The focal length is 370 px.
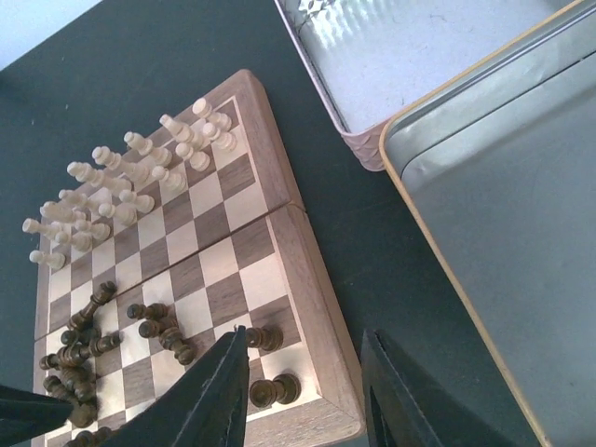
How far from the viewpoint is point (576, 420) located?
0.166 metres

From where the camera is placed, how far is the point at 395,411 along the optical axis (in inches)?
2.58

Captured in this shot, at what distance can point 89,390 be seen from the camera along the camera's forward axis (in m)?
0.274

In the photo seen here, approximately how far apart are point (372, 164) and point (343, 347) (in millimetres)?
120

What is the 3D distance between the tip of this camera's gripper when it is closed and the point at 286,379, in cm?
12.5

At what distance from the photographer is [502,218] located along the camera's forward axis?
205 mm

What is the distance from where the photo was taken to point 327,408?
200 millimetres

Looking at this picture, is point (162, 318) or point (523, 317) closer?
point (523, 317)

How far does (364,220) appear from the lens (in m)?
0.248

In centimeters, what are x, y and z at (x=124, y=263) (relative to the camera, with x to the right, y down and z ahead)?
(-14.7, 3.3, 31.3)

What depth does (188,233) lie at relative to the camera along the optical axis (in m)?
0.287

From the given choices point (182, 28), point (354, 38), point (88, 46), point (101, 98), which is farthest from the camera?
point (88, 46)

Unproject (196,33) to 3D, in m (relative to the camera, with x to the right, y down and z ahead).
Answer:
(-0.111, -0.218, 0.411)

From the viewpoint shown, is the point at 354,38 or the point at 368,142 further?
the point at 354,38

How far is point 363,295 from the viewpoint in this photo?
233 millimetres

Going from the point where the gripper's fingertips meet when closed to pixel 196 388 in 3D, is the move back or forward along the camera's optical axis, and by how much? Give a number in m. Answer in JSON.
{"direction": "back", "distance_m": 0.033}

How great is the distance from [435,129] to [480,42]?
0.261 feet

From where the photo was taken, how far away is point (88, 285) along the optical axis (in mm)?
327

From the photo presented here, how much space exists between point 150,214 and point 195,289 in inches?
3.58

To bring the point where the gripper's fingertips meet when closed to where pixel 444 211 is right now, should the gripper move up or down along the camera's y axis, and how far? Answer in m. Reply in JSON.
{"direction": "up", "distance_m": 0.041}

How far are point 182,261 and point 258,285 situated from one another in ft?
0.243

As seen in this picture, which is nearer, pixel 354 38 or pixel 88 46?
pixel 354 38

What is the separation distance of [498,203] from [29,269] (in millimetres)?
492

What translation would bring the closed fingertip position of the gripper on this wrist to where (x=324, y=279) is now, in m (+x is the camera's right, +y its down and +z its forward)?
(0.017, 0.002, 0.139)

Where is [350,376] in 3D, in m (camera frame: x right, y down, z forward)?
(0.031, 0.084, 0.200)

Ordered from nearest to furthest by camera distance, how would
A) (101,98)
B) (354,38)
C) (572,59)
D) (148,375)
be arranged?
(572,59) < (148,375) < (354,38) < (101,98)

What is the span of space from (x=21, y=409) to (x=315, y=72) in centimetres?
27.3
